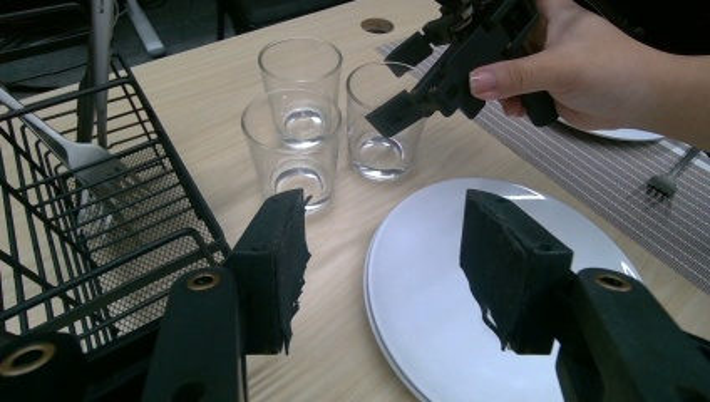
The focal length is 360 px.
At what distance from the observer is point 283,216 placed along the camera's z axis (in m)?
0.089

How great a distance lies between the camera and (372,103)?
348mm

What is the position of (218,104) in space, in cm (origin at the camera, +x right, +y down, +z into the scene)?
(-15.1, -10.7, 40.7)

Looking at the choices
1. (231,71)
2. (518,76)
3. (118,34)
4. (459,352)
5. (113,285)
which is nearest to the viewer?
(518,76)

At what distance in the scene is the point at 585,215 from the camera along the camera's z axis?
13.09 inches

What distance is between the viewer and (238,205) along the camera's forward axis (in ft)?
1.052

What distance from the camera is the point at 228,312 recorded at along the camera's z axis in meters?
0.061

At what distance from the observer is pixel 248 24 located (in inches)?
39.29

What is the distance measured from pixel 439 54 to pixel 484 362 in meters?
0.398

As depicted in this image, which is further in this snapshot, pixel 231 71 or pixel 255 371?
pixel 231 71

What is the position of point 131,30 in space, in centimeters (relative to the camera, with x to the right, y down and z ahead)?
(-104.0, -79.5, 169.1)

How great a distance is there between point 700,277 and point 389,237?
26.2 cm

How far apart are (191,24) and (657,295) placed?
2032 mm

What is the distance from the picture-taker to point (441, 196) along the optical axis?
0.313 metres

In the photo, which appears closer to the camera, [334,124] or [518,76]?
[518,76]

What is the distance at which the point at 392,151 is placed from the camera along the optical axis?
31.7 centimetres

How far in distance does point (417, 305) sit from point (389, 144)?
0.133 meters

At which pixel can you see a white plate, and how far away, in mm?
(424,267), 283 mm
